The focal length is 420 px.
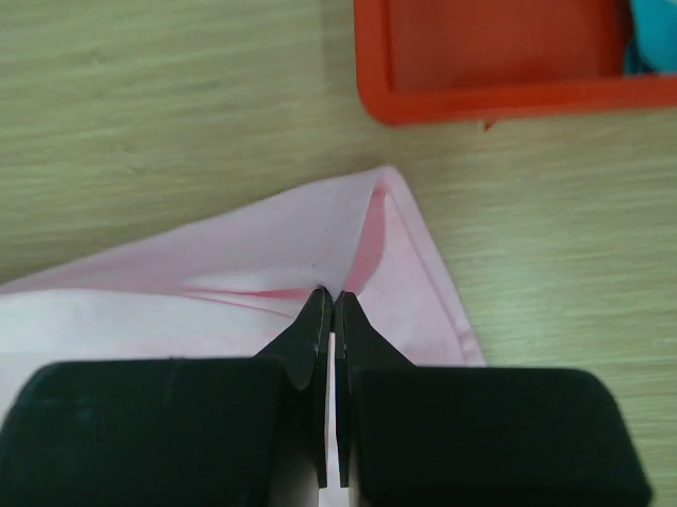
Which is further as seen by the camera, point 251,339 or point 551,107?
point 251,339

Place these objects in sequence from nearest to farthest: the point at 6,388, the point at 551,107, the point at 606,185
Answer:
the point at 551,107, the point at 606,185, the point at 6,388

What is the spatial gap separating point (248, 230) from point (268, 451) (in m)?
0.25

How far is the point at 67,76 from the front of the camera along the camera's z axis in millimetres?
296

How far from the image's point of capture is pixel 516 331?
0.28 metres

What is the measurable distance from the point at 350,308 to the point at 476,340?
7.17 inches

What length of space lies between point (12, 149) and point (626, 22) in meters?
0.42

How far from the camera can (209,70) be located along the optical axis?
0.28m

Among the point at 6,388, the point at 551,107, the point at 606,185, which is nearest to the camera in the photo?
the point at 551,107

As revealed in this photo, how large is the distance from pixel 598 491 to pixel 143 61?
337 mm

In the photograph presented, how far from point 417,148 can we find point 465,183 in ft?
0.13

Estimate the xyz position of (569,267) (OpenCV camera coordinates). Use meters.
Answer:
(0.150, 0.009, 0.268)

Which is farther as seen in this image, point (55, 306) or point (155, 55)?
point (155, 55)

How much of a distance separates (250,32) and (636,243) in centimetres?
28.7

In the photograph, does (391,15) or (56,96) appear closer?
(391,15)

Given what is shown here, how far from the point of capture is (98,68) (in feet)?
0.96

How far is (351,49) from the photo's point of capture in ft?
0.90

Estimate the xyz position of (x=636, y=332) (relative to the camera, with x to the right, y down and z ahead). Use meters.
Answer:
(0.193, 0.051, 0.267)

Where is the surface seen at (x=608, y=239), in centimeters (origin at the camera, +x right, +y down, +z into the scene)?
(17.3, -0.9, 26.4)

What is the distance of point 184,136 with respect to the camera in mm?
290

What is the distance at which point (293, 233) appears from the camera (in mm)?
278

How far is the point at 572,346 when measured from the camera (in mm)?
272

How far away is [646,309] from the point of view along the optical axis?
0.27 m
